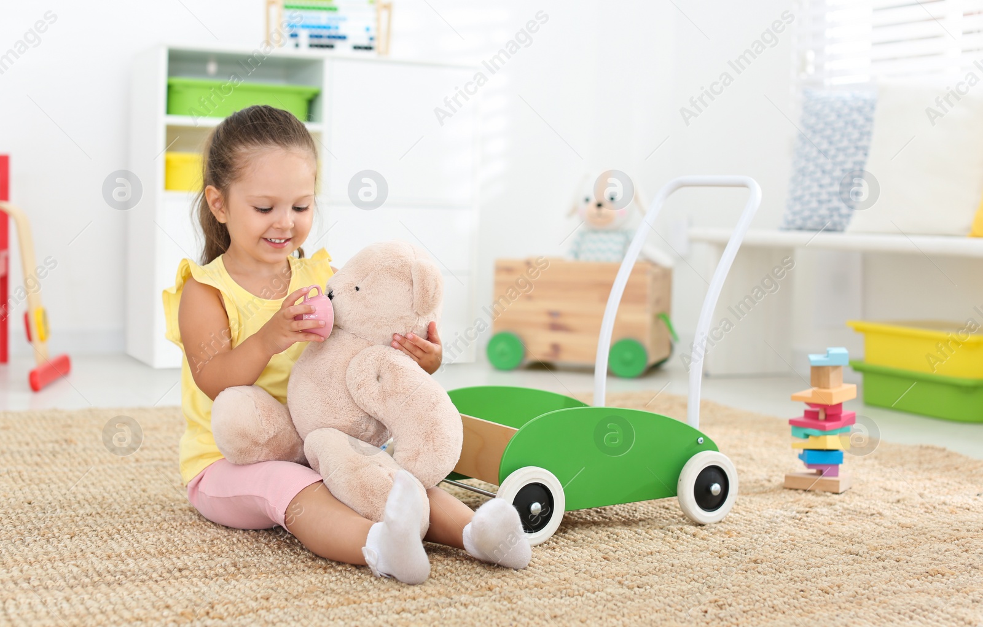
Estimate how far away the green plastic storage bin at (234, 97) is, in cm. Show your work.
Edge pixels: (166, 96), (308, 105)
Physical size ≈ 35.4 cm
Size in pixels = √((308 - 166)² + (105 - 96)²) = 142 px
Focal length ≈ 920 px
Depth = focal length · physical size / size in pixels = 920 · 35.4 / 142 = 229.4 cm
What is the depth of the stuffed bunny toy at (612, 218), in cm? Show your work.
Edge pixels: (568, 255), (669, 255)
Physical size ≈ 27.2 cm
Size in pixels = 669 - 568 = 101 px
Depth = focal length · physical size / size in pixels = 920 · 27.2 / 101 = 247.8 cm
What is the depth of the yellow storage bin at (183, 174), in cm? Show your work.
Edge pixels: (183, 152), (183, 191)
Physical size ≈ 9.7 cm
Size in pixels = 191 - 152 = 39 px
Depth = focal length · physical size / size in pixels = 920 · 9.7 / 39 = 228.8 cm
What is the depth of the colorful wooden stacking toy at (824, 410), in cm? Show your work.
Edge pixels: (828, 348), (818, 490)
Physical size ≈ 20.0 cm
Size in pixels = √((828 - 818)² + (490 - 348)²) = 142 px
Depth = focal length · physical size / size in pixels = 920 · 20.0 / 142 = 129.6 cm
